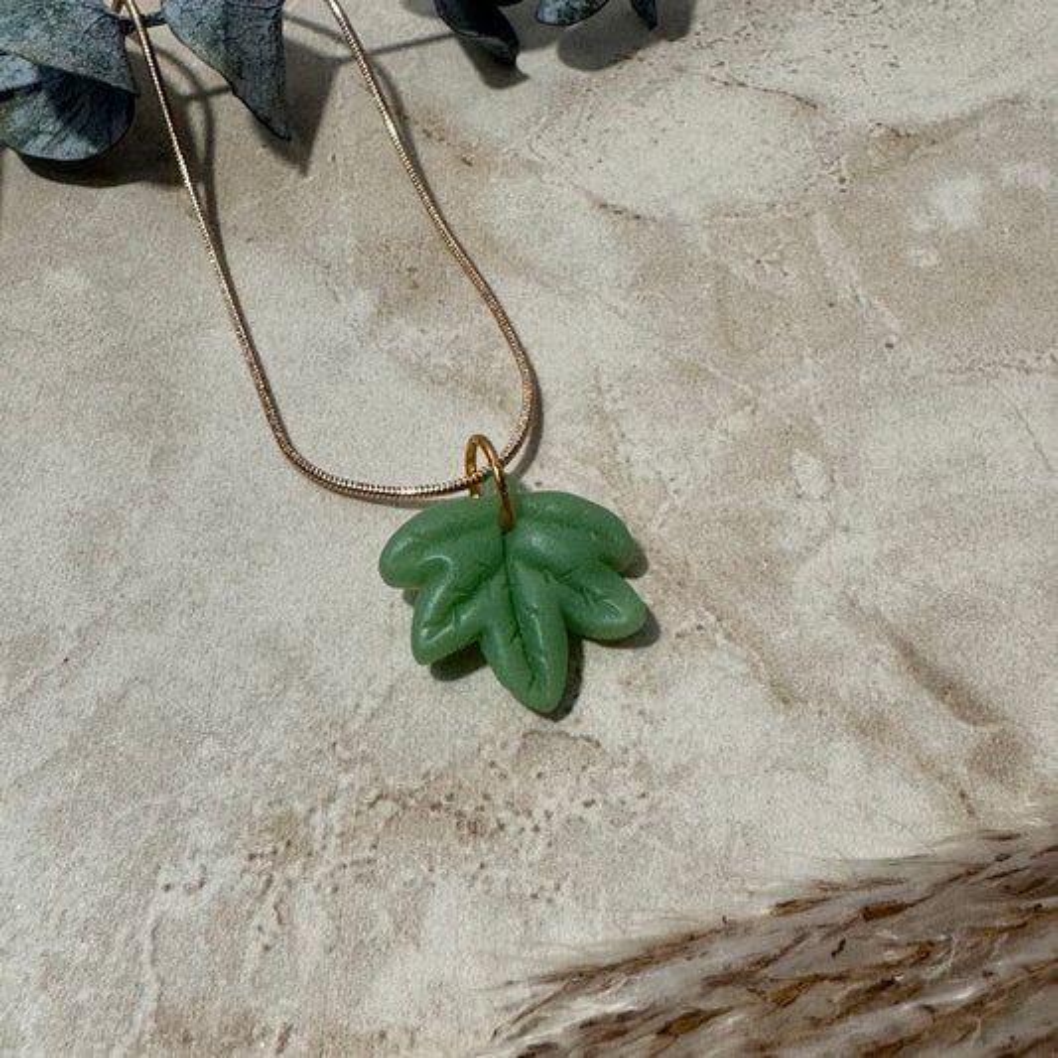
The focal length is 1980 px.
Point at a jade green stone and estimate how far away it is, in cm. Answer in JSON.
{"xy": [515, 584], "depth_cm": 16.0}
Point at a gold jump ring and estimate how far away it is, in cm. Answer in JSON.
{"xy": [495, 475], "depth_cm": 16.3}
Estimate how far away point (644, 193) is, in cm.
18.3
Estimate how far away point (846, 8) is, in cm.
19.4
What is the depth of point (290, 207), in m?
0.184
